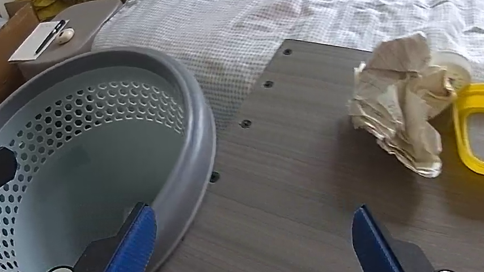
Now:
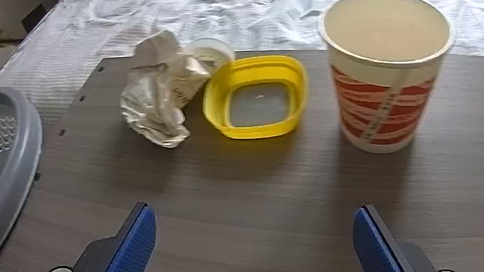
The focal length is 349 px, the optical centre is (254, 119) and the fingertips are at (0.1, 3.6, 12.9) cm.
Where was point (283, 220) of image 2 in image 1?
out of view
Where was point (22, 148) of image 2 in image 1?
[200, 135]
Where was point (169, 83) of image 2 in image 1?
[421, 98]
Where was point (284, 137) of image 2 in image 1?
out of view
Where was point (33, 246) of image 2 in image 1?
[210, 269]
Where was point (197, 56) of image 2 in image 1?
[447, 72]
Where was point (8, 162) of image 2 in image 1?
[185, 150]
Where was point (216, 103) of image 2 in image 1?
[460, 130]
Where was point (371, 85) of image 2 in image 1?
out of view
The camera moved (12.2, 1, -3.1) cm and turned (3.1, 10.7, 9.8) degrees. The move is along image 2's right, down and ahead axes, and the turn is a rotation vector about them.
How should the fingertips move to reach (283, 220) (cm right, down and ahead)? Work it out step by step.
Same point in image 1: out of view, so can't triangulate
Depth by eye ≈ 19.2 cm
Right of the camera = (x - centre x) · depth / focal length = (283 - 254) · 19.2 / 349 = 1.6 cm
Down from the camera = (y - centre y) · depth / focal length = (220 - 119) · 19.2 / 349 = 5.6 cm
Offset = (right, down, depth) - fingertips = (1.6, 5.6, 19.2) - (0.1, 3.6, 12.9) = (1.5, 2.0, 6.3) cm
Is that point where the fingertips would close? no
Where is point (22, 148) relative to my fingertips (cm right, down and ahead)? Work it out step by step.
Same point in image 1: (200, 135)
Lens distortion: too large to triangulate
Depth by eye ≈ 24.7 cm
Right of the camera ≈ -19.6 cm
Down from the camera ≈ 2.5 cm
Offset = (right, down, depth) - fingertips = (-19.6, 2.5, 24.7) - (0.1, 3.6, 12.9) = (-19.7, -1.1, 11.8) cm
Is that point where the fingertips would close? no
